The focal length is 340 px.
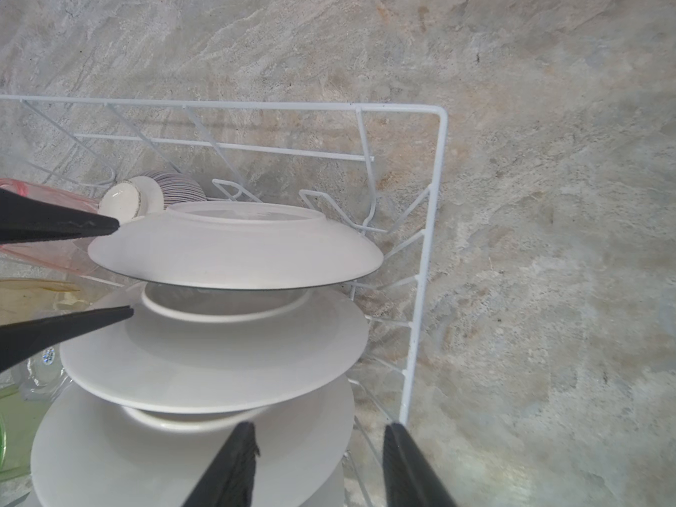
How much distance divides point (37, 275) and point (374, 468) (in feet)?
1.505

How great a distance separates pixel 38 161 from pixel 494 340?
0.610 meters

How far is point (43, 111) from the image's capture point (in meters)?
0.471

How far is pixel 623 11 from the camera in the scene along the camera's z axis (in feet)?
1.023

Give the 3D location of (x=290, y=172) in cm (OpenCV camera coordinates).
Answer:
(-5.3, -8.2, 35.8)

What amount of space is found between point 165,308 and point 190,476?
8.2cm

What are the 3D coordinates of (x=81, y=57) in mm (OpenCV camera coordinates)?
(-382, -273, 473)

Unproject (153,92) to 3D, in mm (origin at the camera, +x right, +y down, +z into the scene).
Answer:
(-243, -198, 425)

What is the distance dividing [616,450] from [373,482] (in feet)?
0.586

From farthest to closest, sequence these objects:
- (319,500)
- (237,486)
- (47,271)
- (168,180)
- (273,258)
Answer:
(47,271) > (168,180) > (319,500) > (273,258) > (237,486)

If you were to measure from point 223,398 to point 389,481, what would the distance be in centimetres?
9.1

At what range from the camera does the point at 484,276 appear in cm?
29.5

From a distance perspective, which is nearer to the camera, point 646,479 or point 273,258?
point 273,258

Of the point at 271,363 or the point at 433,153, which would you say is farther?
the point at 433,153

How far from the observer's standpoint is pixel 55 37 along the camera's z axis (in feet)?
1.632

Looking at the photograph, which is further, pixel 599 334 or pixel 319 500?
pixel 599 334

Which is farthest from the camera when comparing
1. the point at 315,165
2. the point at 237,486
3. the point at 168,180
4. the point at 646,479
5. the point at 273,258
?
the point at 315,165

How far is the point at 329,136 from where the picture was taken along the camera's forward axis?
1.167 ft

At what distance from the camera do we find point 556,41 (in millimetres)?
320

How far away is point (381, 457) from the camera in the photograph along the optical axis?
28.7 centimetres

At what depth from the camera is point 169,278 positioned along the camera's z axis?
0.153m

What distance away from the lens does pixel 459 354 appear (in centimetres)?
28.8

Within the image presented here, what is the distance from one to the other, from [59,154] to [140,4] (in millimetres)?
234
